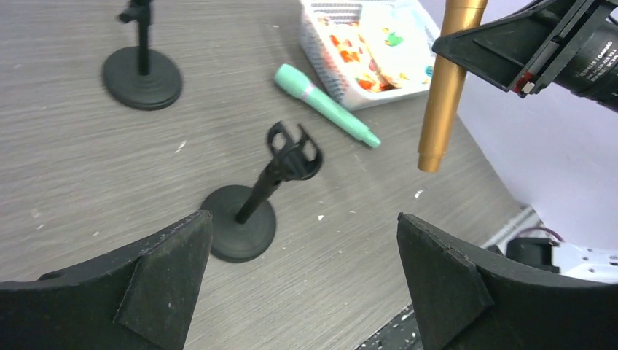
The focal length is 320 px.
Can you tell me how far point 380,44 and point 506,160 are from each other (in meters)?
0.42

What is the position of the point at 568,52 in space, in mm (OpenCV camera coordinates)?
(207, -99, 248)

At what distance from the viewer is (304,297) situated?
449 mm

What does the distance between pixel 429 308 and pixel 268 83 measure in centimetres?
53.4

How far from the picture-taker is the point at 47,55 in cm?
43.7

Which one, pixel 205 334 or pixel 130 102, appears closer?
pixel 205 334

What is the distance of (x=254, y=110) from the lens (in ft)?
1.79

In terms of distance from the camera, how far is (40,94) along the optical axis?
0.41 metres

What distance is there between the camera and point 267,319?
41.7 cm

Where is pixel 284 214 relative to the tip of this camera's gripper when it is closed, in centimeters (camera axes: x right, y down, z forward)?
(-3.5, 4.0, 34.0)

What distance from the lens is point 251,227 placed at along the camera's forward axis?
1.435ft

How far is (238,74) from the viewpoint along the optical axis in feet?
1.84

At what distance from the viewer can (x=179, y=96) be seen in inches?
19.48

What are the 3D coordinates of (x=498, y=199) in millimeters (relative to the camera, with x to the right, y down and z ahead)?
(440, 52, 727)

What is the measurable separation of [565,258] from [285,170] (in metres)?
0.46

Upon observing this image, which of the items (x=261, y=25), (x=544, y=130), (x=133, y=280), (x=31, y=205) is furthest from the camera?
(x=544, y=130)

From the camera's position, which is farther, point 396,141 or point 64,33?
point 396,141

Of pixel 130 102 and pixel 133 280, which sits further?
pixel 130 102

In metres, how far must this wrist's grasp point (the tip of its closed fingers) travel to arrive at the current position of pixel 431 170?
0.25

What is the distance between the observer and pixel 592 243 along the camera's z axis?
0.69 m

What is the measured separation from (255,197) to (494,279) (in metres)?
0.29

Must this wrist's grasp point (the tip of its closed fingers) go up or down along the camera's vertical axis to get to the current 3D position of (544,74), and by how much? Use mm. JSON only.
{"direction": "up", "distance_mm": 103}

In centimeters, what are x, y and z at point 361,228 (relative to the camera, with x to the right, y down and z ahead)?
(8.9, 8.8, 53.6)

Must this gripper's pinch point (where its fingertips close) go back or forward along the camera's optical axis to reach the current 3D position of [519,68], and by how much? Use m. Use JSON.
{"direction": "forward", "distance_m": 0.121}

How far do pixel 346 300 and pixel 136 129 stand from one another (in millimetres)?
396

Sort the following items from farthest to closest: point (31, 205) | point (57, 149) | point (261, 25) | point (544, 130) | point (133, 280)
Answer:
point (544, 130)
point (261, 25)
point (57, 149)
point (31, 205)
point (133, 280)

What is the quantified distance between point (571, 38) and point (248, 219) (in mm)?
373
